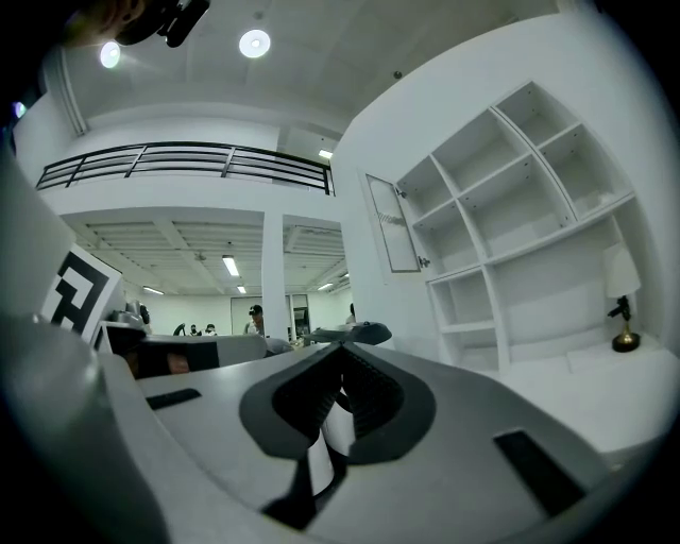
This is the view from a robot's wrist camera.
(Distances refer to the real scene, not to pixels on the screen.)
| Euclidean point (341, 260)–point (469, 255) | 3.58 metres |
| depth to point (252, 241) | 2.71 metres |
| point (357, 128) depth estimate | 1.83 metres |
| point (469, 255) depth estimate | 0.76 metres |
